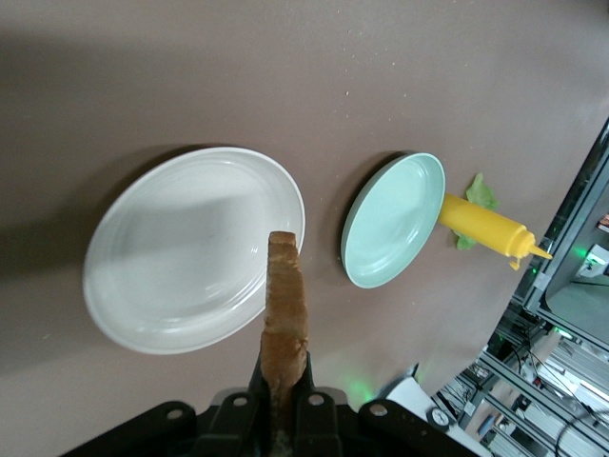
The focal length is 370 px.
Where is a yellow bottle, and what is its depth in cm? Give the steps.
Position in the image: (493, 230)
Edges: (486, 246), (504, 217)
Size in pixels = √((504 - 486)² + (246 - 217)²) = 34 px
Real size ≈ 4.8 cm
Distance from the camera = focal length × real size / size in pixels = 370 × 4.8 / 34 = 52.2 cm
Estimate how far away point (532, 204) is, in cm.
96.9
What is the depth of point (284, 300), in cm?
15.6
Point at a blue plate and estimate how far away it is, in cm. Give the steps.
Position in the image: (392, 218)
Edges: (358, 286), (424, 154)
Size in pixels = √((424 - 358)² + (286 - 154)²) = 148 px
Real size ≈ 19.5 cm
Distance from the camera = focal length × real size / size in pixels = 370 × 19.5 / 148 = 48.8 cm
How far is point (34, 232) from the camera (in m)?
0.245
